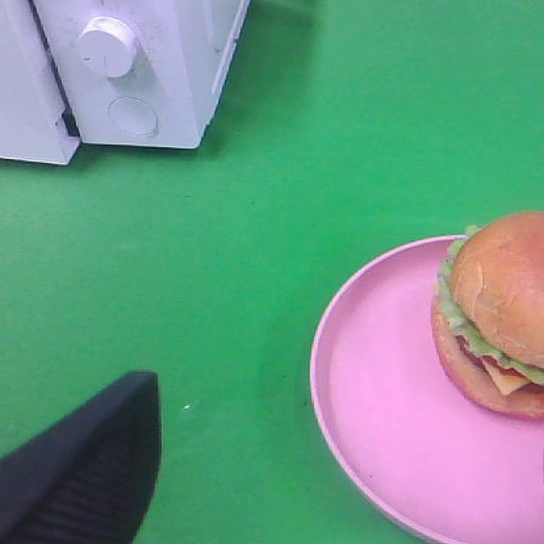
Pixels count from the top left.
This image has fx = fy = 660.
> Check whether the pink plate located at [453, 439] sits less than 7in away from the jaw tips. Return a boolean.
false
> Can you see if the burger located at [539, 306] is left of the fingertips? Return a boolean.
false
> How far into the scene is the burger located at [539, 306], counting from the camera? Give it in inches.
12.9in
